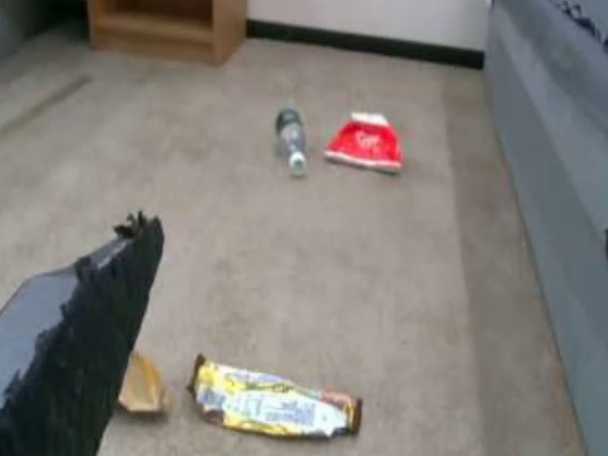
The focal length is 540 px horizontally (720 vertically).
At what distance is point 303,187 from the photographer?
1044 mm

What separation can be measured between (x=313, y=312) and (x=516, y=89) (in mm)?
605

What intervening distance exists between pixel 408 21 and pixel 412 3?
4.4 cm

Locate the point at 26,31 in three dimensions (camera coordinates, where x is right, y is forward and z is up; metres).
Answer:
(-0.820, 1.635, 0.438)

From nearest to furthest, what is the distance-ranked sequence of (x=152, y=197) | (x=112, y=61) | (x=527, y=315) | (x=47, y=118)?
(x=527, y=315), (x=152, y=197), (x=47, y=118), (x=112, y=61)

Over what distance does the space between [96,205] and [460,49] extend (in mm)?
1251

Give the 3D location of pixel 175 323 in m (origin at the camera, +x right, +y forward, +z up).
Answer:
(-0.172, 0.729, -0.097)

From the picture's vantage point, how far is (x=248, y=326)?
2.401ft

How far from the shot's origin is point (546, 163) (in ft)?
2.677

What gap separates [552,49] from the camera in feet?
2.635

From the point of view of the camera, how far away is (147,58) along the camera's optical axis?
5.235 ft

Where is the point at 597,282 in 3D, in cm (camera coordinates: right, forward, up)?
(33.0, 57.4, -4.6)

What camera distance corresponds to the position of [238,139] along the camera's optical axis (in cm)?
119.6

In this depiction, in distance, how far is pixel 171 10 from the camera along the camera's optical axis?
5.727 feet

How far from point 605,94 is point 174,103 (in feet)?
3.305

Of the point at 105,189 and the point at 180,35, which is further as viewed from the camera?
the point at 180,35

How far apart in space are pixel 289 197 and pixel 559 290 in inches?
19.38

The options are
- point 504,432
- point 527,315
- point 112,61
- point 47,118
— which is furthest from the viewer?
point 112,61

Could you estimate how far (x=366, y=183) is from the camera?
3.525 ft

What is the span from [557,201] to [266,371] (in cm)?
45.2

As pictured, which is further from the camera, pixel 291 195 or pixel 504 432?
pixel 291 195

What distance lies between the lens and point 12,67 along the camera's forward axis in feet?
4.797

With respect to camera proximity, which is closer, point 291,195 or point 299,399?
point 299,399
